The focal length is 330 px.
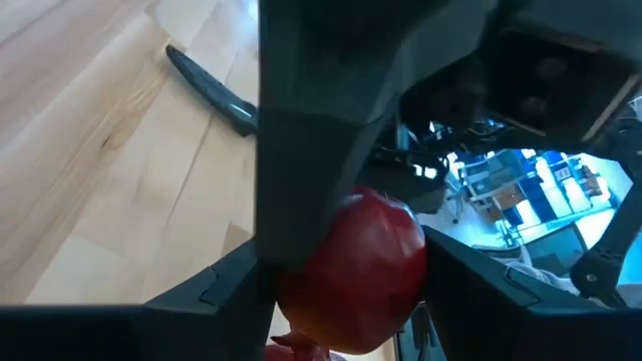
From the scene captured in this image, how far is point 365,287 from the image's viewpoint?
83 millimetres

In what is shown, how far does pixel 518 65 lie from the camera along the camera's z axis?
4.56 inches

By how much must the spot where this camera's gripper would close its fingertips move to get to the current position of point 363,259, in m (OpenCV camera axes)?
(0.000, 0.000, -0.026)

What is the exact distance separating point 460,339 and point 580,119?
9.2 centimetres

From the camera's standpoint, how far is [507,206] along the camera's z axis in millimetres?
4112

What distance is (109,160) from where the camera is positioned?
0.197 meters

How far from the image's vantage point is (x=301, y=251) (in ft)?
0.252

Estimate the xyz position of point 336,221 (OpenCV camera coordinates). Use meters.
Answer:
(0.004, 0.010, 0.087)

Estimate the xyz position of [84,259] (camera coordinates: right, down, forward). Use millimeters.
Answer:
(-123, 39, 166)

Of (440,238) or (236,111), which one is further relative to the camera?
(236,111)

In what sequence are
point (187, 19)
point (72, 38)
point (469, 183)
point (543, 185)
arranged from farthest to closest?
point (469, 183) > point (543, 185) > point (187, 19) > point (72, 38)

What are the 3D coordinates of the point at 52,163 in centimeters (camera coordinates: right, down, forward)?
(-14.5, -1.1, 17.3)

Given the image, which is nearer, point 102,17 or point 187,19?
point 102,17

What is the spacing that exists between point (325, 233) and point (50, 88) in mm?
206

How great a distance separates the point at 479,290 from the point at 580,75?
0.286 feet

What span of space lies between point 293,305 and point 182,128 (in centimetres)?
20.7

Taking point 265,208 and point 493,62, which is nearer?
point 265,208

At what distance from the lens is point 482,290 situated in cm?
6.9

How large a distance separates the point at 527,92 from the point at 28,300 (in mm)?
225

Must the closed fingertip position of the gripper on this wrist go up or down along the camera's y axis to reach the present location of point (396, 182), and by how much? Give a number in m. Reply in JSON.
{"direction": "up", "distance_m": 0.020}

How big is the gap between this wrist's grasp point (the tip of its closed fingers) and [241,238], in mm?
162

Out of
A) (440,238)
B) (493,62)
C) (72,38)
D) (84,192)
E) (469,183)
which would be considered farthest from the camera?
(469,183)

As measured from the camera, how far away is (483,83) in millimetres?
127

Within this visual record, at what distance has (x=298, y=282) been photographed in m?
0.087

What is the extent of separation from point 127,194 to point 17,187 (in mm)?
51

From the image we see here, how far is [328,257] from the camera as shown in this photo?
3.30 inches

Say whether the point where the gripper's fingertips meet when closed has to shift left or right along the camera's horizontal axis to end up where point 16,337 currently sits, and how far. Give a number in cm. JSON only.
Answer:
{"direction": "left", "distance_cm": 4.3}
